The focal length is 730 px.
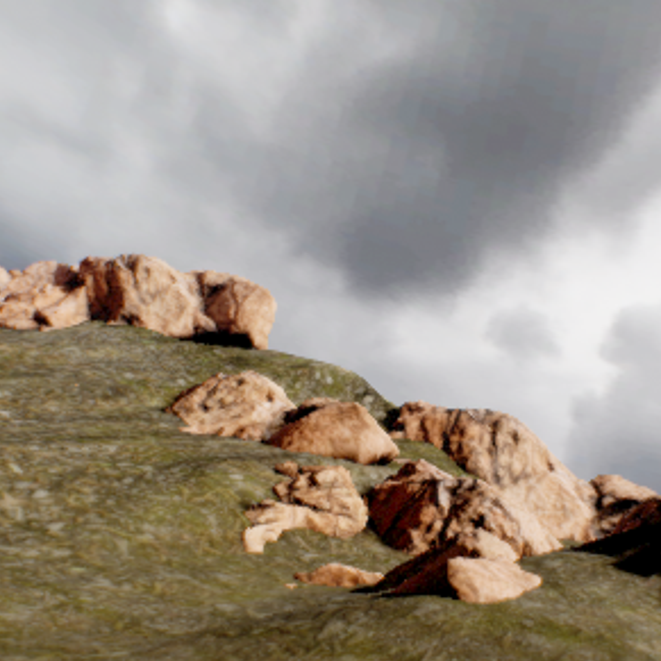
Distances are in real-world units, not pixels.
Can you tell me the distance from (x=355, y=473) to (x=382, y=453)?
5892 mm

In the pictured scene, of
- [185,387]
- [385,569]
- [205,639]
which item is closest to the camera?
[205,639]

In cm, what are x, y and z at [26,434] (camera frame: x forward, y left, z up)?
(4747, 1865, -696)

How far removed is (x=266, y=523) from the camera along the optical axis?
3673 centimetres

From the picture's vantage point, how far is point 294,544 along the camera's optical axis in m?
36.5

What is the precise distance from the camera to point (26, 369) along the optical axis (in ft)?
231

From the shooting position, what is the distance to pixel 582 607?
17.4 m

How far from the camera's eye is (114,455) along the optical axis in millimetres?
43992

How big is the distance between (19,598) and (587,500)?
61409mm

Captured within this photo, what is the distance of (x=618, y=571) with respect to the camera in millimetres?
20656

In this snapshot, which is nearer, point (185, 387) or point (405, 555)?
point (405, 555)

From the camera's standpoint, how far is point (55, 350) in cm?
7959

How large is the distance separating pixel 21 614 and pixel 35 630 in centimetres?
153

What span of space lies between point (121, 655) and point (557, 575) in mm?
12163

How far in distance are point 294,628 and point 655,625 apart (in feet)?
29.1

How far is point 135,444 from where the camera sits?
48.0 metres

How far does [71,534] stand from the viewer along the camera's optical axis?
30896mm

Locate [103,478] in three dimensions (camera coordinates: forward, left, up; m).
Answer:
(38.74, 11.53, -7.98)

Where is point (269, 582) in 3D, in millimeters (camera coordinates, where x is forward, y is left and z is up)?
(28781, 2337, -10309)

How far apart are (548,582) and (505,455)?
54.3 meters

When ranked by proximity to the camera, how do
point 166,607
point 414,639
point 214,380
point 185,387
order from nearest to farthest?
1. point 414,639
2. point 166,607
3. point 214,380
4. point 185,387

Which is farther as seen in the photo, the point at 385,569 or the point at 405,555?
the point at 405,555

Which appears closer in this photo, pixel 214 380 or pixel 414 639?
pixel 414 639
